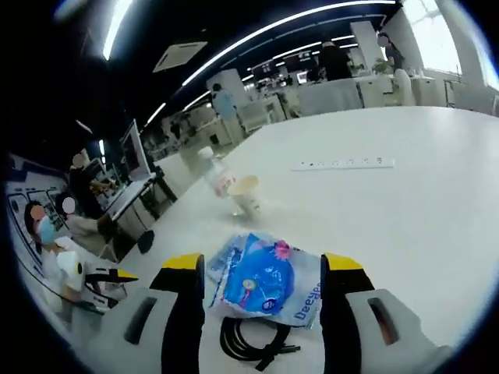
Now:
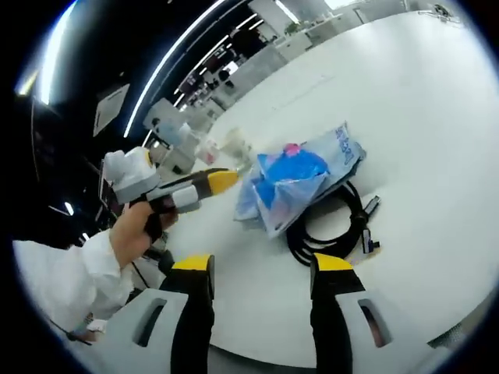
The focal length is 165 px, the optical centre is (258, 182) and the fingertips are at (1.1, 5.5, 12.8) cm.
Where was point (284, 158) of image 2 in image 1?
[271, 252]
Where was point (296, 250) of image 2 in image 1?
[226, 336]
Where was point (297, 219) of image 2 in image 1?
[236, 318]
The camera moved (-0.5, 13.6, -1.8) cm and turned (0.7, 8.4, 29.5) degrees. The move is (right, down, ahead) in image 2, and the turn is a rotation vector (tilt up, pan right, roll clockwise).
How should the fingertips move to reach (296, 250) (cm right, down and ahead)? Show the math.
In image 1: (226, 336)
Lens distortion: too large to triangulate
Estimated depth ≈ 18.1 cm
Right of the camera ≈ 4.5 cm
Down from the camera ≈ 8.1 cm
From the fingertips = (right, down, depth) - fingertips = (4.5, 8.1, 18.1) - (1.1, 5.5, 12.8) = (3.4, 2.6, 5.3) cm
Between the fingers? no
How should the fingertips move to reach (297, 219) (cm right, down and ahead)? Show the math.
In image 1: (236, 318)
Lens distortion: too large to triangulate
Estimated depth ≈ 20.4 cm
Right of the camera ≈ 5.0 cm
Down from the camera ≈ 4.7 cm
From the fingertips = (right, down, depth) - fingertips = (5.0, 4.7, 20.4) - (1.1, 5.5, 12.8) = (3.9, -0.8, 7.6) cm
Between the fingers? no
